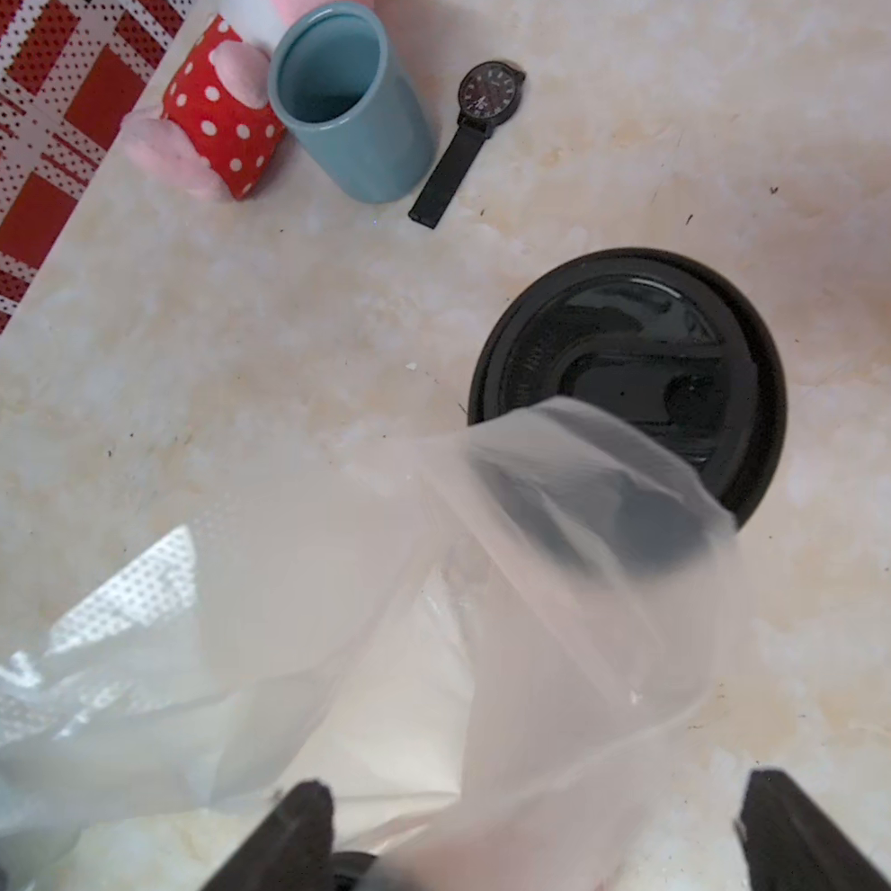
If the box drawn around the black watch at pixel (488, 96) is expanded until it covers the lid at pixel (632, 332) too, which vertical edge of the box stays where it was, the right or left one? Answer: left
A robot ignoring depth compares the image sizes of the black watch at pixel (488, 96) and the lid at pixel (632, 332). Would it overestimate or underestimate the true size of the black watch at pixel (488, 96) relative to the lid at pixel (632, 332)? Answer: underestimate
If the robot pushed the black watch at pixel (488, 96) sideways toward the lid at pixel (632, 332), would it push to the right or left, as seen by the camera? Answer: right
